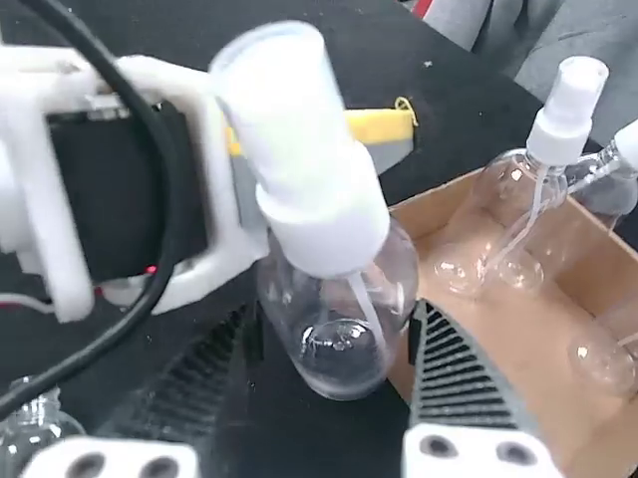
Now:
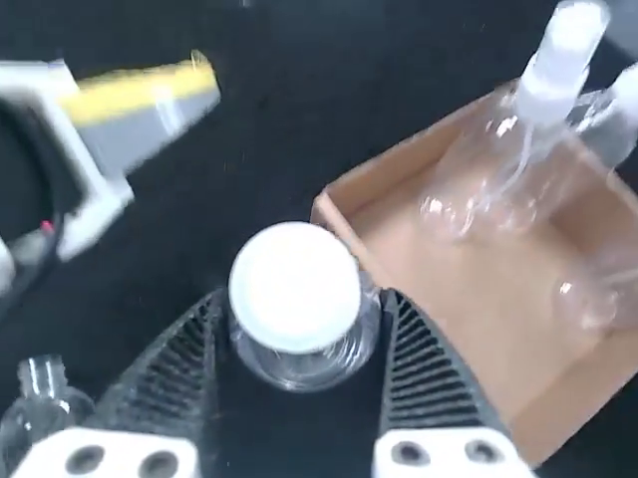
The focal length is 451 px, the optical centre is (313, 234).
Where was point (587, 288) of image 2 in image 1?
[604, 348]
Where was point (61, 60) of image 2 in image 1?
hidden
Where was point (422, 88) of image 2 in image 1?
[427, 165]
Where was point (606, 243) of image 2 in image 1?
[614, 308]
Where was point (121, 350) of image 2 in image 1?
[121, 385]
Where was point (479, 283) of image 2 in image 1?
[496, 339]
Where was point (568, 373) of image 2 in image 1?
[597, 432]
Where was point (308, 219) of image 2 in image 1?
hidden
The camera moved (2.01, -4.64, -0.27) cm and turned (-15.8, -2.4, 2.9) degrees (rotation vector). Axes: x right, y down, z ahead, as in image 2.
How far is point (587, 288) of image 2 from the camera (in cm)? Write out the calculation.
Match in image 1: (604, 348)
Lens distortion: small
With the camera's turn undone = (604, 348) rotated by (15.8, 2.4, -2.9) degrees = (626, 207)
Disparity in y = 207 - 288 = -81 px
Pixels from centre = 207 - 234 = -27 px
Depth = (focal length × move down - pixels from centre × move ahead) / disparity = (451 × (-4.64) - (-27) × (-0.27)) / (-81) = (-2092.64 - 7.29) / (-81) = -2099.93 / (-81) = 25.9 cm
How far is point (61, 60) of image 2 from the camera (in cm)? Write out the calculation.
Match in image 1: hidden, so can't triangulate
Depth by eye ≈ 30.0 cm
